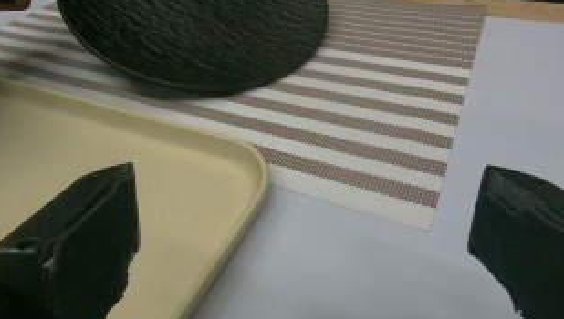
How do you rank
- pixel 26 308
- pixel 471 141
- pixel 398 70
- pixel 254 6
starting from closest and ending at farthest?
pixel 26 308 < pixel 471 141 < pixel 398 70 < pixel 254 6

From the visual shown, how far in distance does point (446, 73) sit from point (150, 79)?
0.659ft

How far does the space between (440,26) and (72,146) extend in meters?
0.29

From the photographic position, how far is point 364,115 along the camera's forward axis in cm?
24.6

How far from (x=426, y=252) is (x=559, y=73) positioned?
181 mm

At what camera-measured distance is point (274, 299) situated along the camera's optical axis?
0.520 feet

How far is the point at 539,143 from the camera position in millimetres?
217

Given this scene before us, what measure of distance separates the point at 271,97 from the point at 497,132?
13.6 centimetres

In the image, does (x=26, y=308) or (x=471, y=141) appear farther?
(x=471, y=141)

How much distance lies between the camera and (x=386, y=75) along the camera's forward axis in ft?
0.92

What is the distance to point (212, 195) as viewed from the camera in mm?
200

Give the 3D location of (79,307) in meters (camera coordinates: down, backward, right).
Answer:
(0.025, -0.065, -0.034)

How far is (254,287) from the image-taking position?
0.535ft

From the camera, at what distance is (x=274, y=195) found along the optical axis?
0.20m

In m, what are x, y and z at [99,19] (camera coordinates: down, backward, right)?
(-0.105, -0.290, -0.136)

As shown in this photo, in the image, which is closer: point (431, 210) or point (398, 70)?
point (431, 210)

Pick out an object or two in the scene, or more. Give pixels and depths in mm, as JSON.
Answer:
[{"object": "tray", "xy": [152, 155], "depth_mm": 225}, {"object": "plate", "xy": [198, 15], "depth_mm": 317}]

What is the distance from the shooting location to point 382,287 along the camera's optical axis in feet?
0.52
